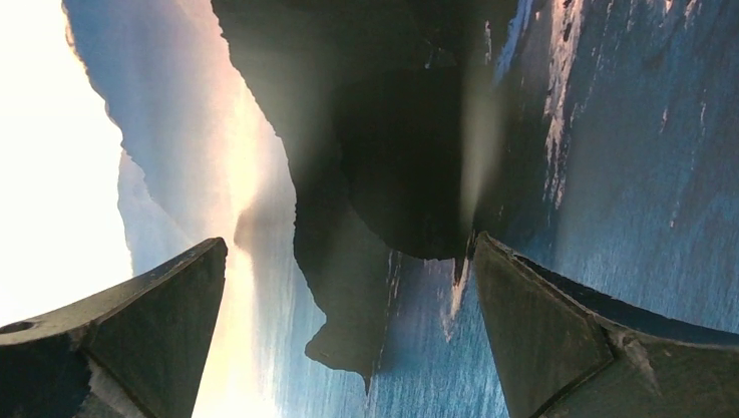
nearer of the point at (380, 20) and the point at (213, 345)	The point at (380, 20).
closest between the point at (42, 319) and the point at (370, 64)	The point at (42, 319).
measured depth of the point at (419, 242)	6.2 in.
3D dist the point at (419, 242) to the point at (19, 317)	6.8 in.
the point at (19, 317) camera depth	7.1 in.
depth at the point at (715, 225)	5.9 in.
